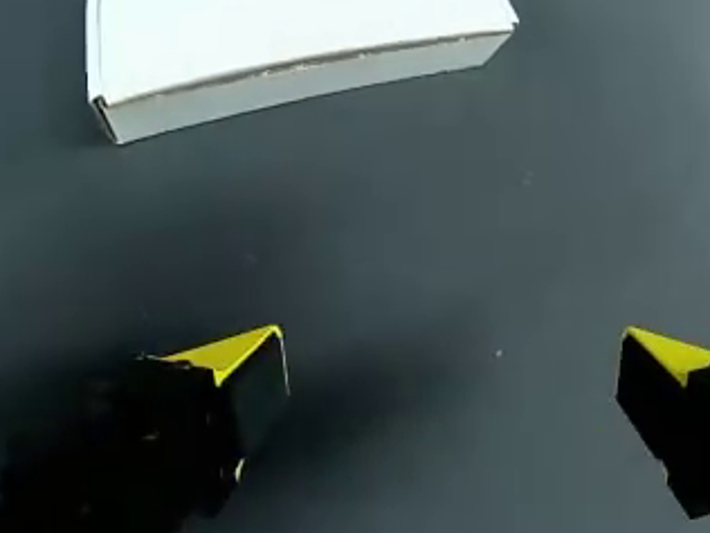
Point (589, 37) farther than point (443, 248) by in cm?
Around 4.7 cm, I think.
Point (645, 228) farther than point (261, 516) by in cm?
Around 6.7 cm, I think.
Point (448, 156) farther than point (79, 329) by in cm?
Around 4.9 cm, I think.
